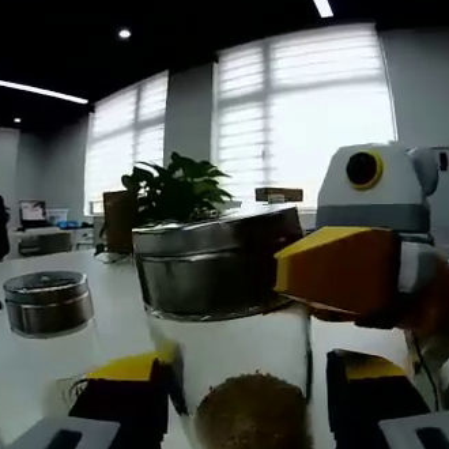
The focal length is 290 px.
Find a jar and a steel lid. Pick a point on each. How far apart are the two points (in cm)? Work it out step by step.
Jar: at (233, 339), depth ~ 7.4 cm
Steel lid: at (263, 227), depth ~ 7.4 cm
Difference in the image plane ~ 3.1 cm
Depth difference = 7.4 - 7.4 = 0.0 cm
Straight-line distance = sqrt(difference in the image plane**2 + depth difference**2) = sqrt(3.1**2 + 0.0**2) = 3.1 cm
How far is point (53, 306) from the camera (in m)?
0.117
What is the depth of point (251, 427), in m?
0.079
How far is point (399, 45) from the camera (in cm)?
185.0
